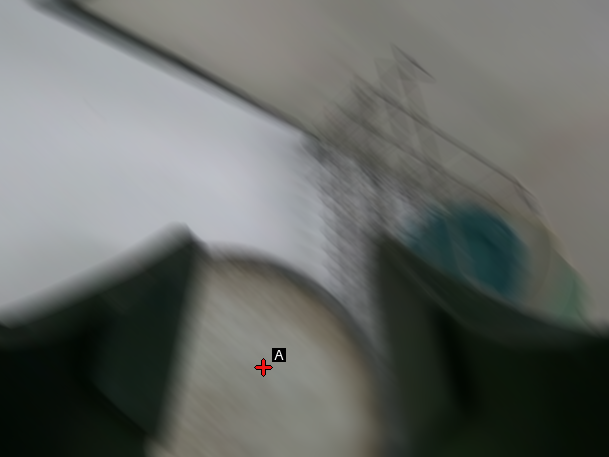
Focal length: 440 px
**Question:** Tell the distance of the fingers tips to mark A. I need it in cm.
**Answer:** about 24 cm

